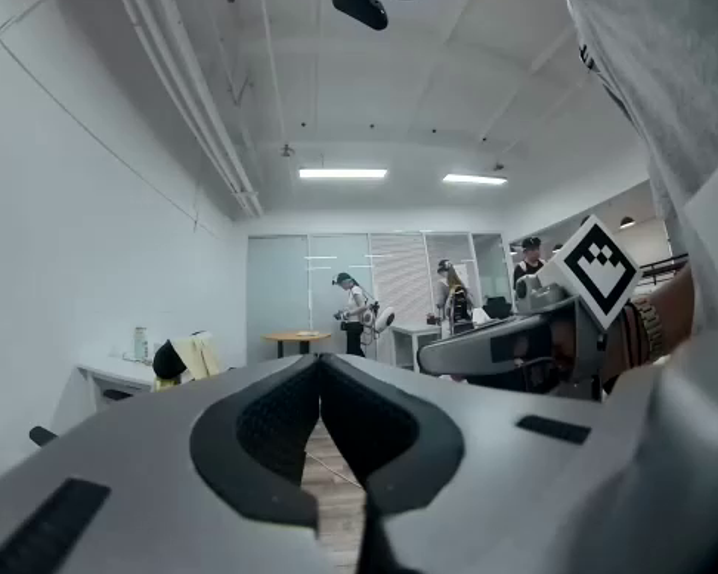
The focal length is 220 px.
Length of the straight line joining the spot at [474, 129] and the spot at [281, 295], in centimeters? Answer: 437.4 cm
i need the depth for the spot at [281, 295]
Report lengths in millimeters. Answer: 3611 mm
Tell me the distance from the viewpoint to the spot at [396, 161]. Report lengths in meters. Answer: 3.583 m
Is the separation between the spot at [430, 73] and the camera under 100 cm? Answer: nope
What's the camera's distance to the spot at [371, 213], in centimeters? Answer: 408.4 cm
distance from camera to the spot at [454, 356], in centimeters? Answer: 18.4 cm
